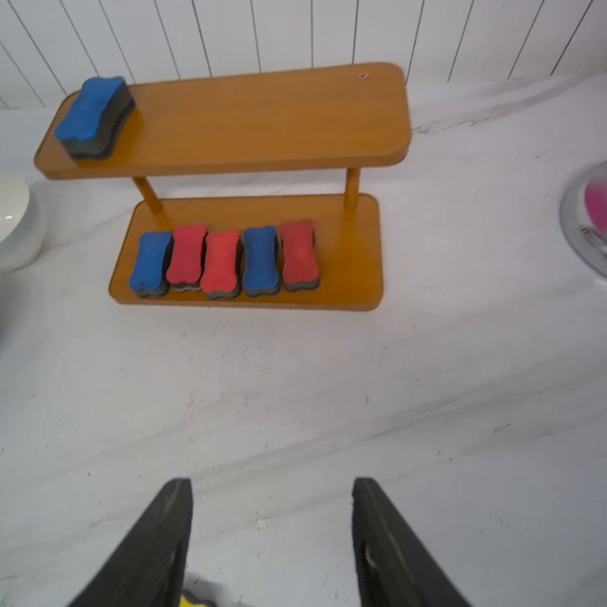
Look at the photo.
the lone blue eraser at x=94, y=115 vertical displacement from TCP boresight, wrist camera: Up: 92 mm.
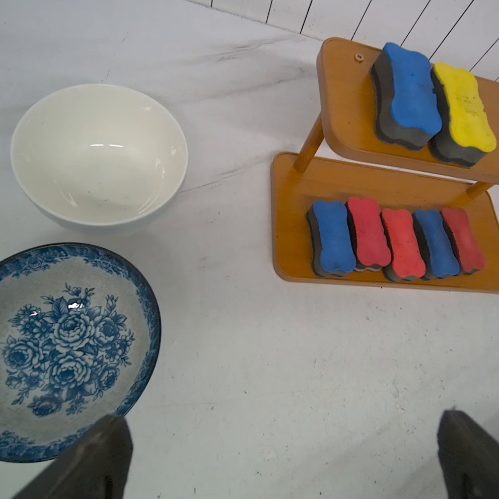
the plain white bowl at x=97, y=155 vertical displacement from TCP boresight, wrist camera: Up: 10 mm.
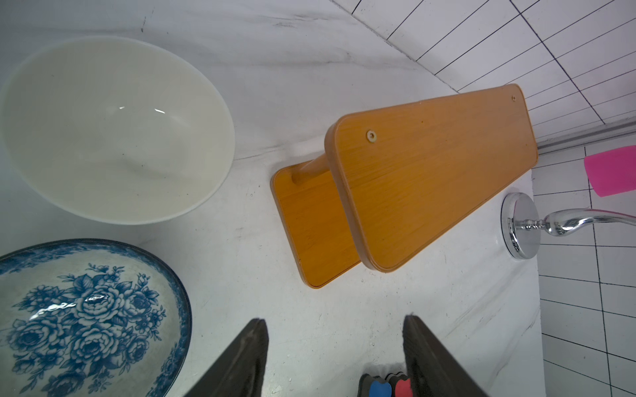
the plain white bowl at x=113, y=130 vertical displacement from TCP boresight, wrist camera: Up: 53 mm.
